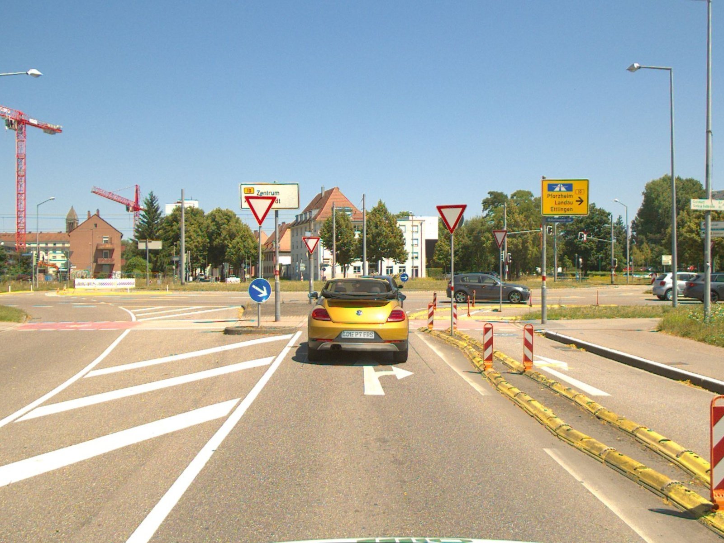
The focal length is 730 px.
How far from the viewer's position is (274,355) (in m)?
13.6

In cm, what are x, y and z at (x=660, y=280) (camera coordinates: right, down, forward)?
(1573, 43, 3824)

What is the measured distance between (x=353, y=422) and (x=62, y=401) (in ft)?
13.1

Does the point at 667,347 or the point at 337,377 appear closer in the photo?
the point at 337,377

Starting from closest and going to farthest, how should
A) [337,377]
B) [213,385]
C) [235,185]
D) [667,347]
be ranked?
1. [213,385]
2. [337,377]
3. [667,347]
4. [235,185]

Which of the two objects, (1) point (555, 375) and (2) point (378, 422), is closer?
(2) point (378, 422)

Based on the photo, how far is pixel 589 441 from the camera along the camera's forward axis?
21.7ft

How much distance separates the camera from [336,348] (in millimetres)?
12429

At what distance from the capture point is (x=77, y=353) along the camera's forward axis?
15356mm

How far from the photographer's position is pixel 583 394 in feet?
30.0

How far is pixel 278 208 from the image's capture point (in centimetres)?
1875

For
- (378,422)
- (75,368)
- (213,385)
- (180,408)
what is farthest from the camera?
(75,368)

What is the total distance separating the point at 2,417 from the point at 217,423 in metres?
2.62

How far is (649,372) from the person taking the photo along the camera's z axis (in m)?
11.8

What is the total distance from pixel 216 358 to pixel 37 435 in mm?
6196

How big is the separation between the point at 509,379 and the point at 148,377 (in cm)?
545

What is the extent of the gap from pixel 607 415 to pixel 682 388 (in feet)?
9.34

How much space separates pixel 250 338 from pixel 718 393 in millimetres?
10369

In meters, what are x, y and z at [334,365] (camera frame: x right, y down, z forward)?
(-0.47, 1.52, 12.46)

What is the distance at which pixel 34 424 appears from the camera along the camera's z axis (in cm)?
776

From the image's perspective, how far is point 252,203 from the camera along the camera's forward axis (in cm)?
1872

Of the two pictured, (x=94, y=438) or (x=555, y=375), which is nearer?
(x=94, y=438)

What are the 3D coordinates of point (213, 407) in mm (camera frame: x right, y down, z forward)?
(-1711, 1485, 8448)
